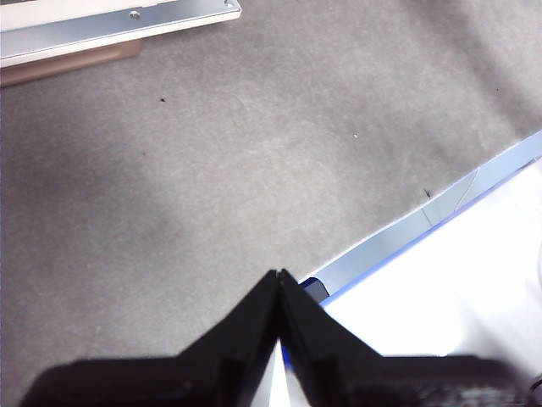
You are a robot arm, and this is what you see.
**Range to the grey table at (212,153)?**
Approximately 12.6 inches.

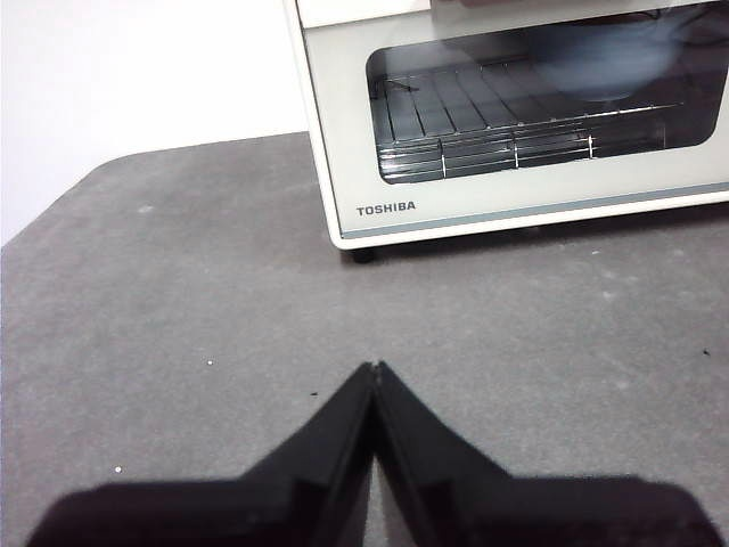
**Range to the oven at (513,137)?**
Approximately 13.4 inches.

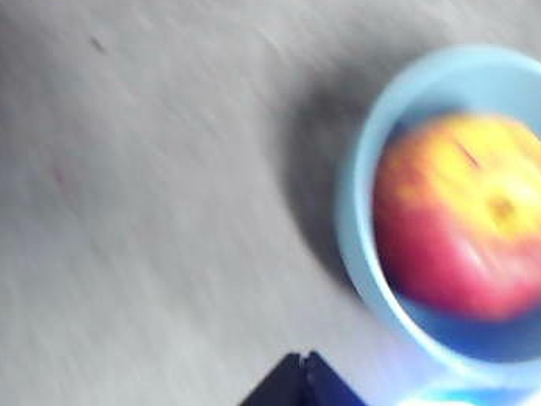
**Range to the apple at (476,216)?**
Approximately 9.3 inches.

